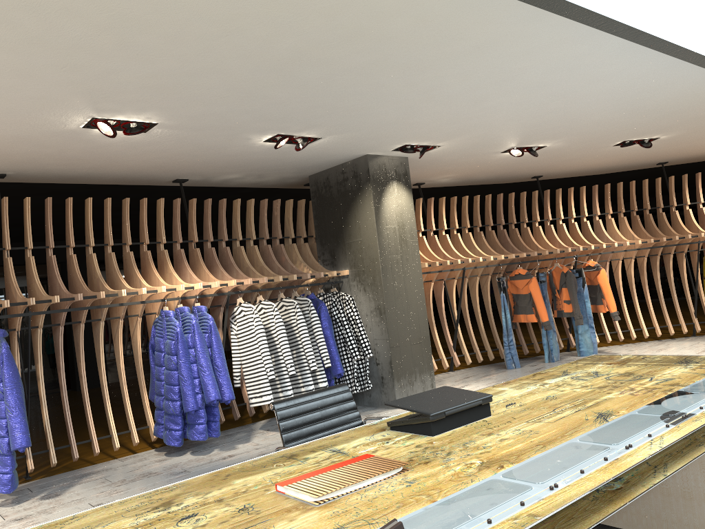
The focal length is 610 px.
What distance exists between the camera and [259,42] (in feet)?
11.4

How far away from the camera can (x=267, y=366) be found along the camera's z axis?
19.1 ft

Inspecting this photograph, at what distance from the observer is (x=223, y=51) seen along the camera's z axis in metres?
3.53

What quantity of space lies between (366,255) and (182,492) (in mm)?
4962

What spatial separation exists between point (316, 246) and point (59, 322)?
10.4ft

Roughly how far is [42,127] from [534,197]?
7.11 meters

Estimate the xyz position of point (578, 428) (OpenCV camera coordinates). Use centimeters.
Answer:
(80, 61, 215)

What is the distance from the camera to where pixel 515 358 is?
27.4ft

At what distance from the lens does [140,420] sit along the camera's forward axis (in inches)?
304

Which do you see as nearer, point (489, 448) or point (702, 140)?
point (489, 448)

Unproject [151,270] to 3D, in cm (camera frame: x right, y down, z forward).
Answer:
(-205, 17, 625)

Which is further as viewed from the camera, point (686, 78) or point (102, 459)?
point (102, 459)

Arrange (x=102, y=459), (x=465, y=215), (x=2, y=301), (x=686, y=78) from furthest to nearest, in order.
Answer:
(x=465, y=215) → (x=102, y=459) → (x=686, y=78) → (x=2, y=301)

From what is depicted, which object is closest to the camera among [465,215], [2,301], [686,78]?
[2,301]

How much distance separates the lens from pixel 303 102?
183 inches

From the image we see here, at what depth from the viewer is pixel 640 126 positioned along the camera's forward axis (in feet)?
22.6

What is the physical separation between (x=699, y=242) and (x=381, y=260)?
5259mm

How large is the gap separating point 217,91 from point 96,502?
308 cm

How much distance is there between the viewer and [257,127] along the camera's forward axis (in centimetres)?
516

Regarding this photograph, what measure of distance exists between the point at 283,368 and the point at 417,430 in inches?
154

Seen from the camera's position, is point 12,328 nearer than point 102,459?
Yes

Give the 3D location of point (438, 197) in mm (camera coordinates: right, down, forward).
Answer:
(1677, -1099, 11848)

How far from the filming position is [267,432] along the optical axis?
613 cm
